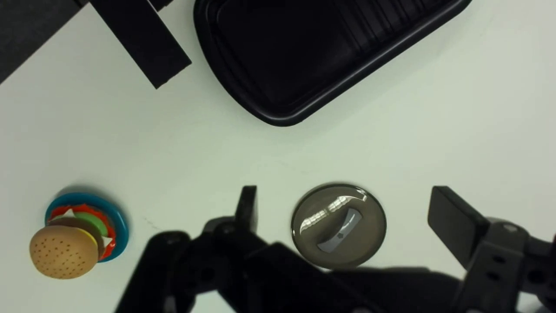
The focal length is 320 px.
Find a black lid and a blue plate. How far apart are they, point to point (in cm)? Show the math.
Black lid: at (339, 226), depth ≈ 38.2 cm
Blue plate: at (122, 230), depth ≈ 38.8 cm
Gap across the image ≈ 26.2 cm
Depth gap = 38.8 - 38.2 = 0.6 cm
Total distance = √(gap across the image² + depth gap²) = √(26.2² + 0.6²) = 26.2 cm
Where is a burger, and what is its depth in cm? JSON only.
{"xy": [65, 252], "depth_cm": 33.0}
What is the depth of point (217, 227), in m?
0.116
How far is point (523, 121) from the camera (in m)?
0.346
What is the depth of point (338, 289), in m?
0.078
